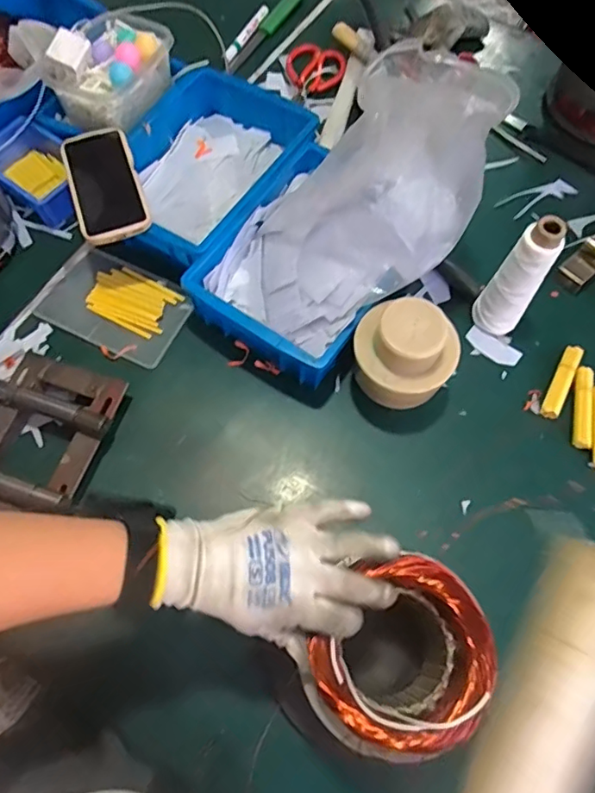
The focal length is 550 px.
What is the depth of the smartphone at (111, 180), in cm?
67.2
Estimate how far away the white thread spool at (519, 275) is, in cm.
62.9
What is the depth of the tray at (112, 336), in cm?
70.6
